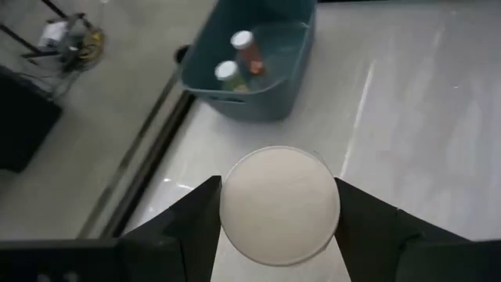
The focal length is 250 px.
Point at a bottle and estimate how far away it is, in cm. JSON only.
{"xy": [244, 44], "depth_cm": 32.4}
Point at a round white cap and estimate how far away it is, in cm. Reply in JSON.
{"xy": [280, 206], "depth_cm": 9.4}
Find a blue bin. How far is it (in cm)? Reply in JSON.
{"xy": [279, 19], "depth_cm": 39.7}
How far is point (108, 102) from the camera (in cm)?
201.8
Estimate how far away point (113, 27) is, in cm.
258.6
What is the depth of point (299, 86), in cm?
32.8
